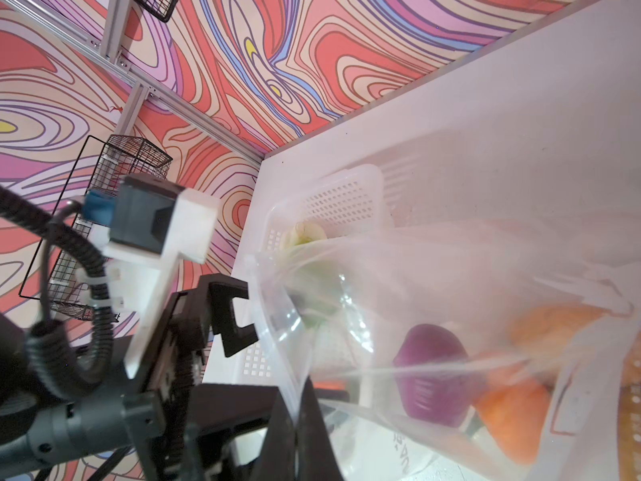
What distance separates the spot at column 497, row 195 from the camera? 0.362 m
I'm trying to tell which is farther from the camera, the spot at column 551, row 102 or the spot at column 100, row 121. the spot at column 100, row 121
What's the z-distance of the spot at column 144, row 40 from the camera? 0.582 m
Which would the camera see as farther away: the spot at column 243, row 226 or the spot at column 60, row 61? the spot at column 243, row 226
Camera distance of the spot at column 72, row 54? 0.581 m
Work out how far the spot at column 497, row 195 is from the spot at column 144, row 40. 0.765 m
How far from the spot at column 60, row 61 is the spot at column 72, row 54? 0.033 m
